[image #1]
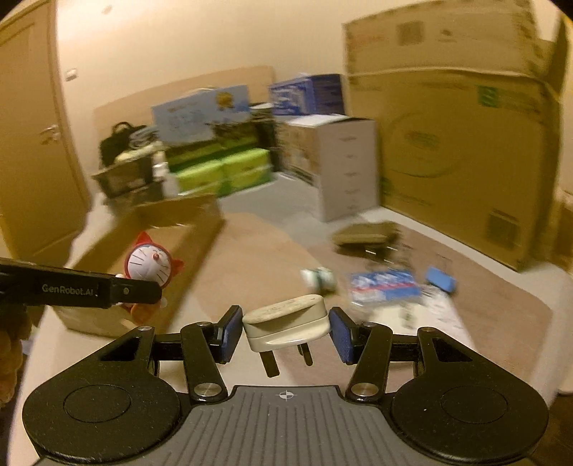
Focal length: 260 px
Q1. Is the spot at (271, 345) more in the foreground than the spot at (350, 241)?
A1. yes

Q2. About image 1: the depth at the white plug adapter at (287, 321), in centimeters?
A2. 13.0 cm

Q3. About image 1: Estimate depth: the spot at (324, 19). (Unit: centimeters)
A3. 111.7 cm

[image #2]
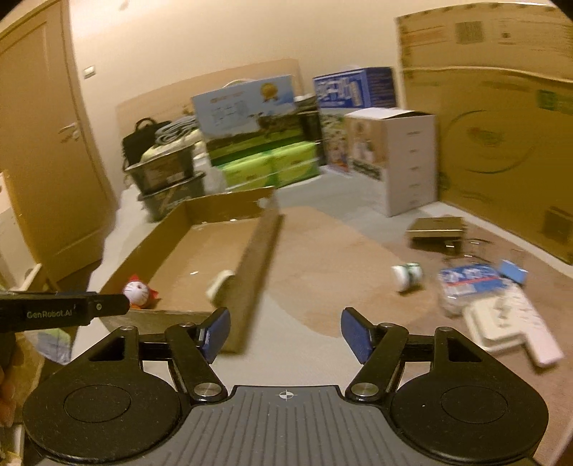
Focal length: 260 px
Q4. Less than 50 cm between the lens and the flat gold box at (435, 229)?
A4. yes

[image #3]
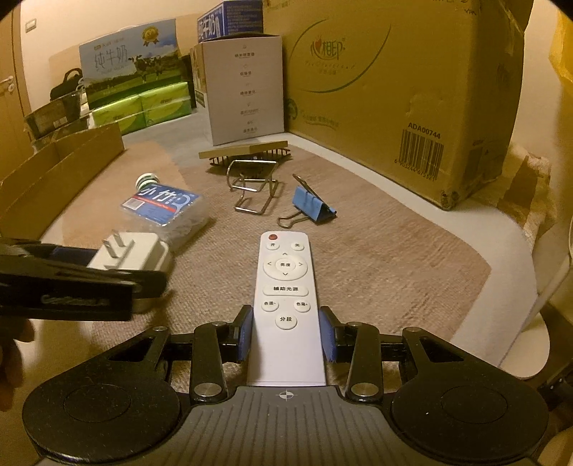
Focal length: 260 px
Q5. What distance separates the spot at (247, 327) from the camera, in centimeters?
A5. 11.9 cm

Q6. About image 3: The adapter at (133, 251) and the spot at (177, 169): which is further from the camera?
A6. the spot at (177, 169)

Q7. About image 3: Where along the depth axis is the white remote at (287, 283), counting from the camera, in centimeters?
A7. 15.8 cm

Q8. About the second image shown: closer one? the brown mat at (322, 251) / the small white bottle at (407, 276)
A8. the small white bottle

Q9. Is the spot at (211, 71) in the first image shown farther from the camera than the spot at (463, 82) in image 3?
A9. yes

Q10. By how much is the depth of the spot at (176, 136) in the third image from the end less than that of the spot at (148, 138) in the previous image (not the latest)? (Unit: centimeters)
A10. 73.9 cm

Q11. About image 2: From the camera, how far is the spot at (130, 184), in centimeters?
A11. 132.9 cm

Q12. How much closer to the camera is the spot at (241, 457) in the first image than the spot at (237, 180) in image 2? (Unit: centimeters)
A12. 60.6 cm

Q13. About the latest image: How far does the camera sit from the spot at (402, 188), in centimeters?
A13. 29.5 cm

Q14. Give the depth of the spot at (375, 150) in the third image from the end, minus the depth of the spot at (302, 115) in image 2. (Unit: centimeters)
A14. -25.7 cm

